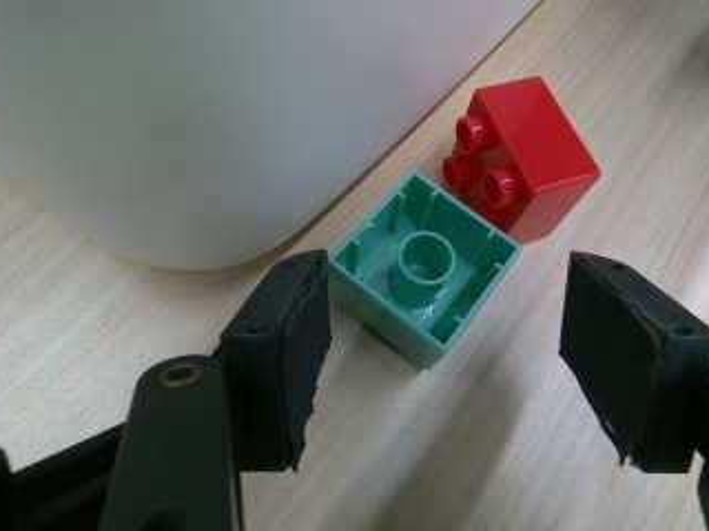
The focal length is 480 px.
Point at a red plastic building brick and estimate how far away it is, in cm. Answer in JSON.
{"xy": [519, 167], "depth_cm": 10.8}
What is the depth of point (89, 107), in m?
0.061
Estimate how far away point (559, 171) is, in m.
0.109
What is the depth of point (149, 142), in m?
0.069
